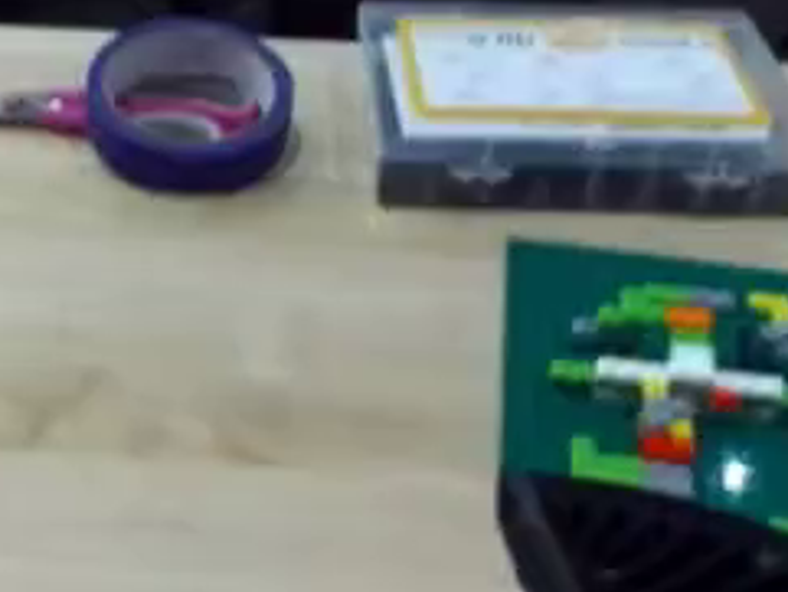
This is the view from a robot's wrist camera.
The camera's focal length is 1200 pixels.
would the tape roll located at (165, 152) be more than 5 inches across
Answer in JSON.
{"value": false}

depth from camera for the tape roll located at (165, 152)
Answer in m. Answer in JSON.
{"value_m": 0.523}

